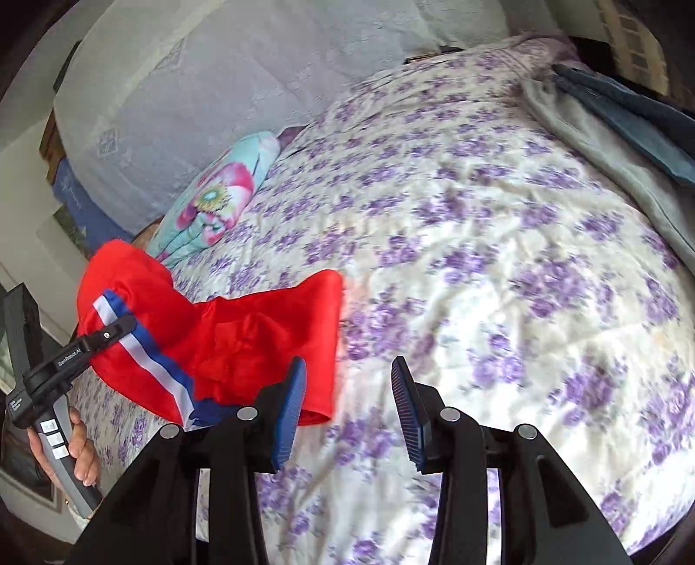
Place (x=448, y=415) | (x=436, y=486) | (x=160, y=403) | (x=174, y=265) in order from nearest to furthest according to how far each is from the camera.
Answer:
(x=448, y=415)
(x=436, y=486)
(x=160, y=403)
(x=174, y=265)

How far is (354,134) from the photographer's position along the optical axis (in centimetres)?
57.6

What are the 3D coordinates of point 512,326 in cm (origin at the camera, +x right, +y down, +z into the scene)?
(12.2, 2.2, 17.3)

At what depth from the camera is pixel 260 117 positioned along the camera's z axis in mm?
690

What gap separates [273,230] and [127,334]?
0.324 meters

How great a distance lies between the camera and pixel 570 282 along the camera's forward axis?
16.3cm

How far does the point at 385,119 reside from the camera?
0.535 meters

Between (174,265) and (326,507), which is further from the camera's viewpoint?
(174,265)

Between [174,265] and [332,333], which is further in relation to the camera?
[174,265]

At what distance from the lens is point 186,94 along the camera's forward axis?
1.853 feet

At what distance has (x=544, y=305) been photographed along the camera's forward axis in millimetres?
168

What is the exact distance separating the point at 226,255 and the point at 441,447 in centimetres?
50.6

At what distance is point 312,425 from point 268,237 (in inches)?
13.87

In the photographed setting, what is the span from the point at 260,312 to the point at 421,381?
7.38 inches

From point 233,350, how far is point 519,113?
0.629 meters

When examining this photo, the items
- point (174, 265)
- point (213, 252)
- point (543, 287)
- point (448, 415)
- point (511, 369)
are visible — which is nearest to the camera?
point (448, 415)

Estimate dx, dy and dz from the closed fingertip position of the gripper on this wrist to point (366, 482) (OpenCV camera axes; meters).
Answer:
(0.011, 0.088, 0.019)

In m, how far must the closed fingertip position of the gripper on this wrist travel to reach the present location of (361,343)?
0.098

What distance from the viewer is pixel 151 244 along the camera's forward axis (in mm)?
646

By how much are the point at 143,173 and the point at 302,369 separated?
3.804 ft

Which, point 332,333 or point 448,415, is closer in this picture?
point 448,415

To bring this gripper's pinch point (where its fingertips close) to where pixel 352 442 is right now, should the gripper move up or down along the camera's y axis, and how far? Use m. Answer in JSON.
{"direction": "down", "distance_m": 0.068}

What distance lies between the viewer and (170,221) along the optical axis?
1.979 feet

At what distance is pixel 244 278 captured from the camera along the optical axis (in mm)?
407

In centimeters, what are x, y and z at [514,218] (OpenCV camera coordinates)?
(17.1, -8.0, 22.9)

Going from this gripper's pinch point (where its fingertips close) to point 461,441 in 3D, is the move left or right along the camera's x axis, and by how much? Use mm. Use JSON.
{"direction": "right", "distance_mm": 30}

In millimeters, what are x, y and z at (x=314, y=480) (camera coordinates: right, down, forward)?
(-26, 137, 165)
